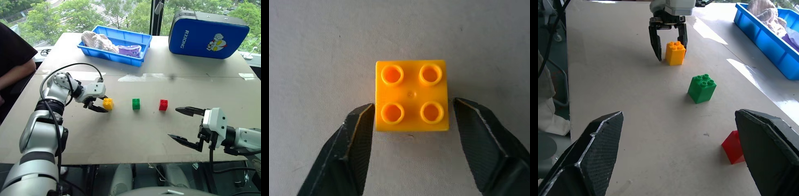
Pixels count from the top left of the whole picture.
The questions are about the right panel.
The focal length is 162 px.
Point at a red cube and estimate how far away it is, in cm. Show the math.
Position in the image: (734, 147)
Edge pixels: (729, 135), (735, 163)
Size in the image = √((735 - 729)² + (163 - 135)²) = 29 px
Real size ≈ 3.6 cm
Distance from the camera = focal length · real size / size in the image = 162 · 3.6 / 29 = 20.1 cm
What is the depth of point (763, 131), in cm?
7.0
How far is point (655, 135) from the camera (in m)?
0.222
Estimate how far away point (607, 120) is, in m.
0.079
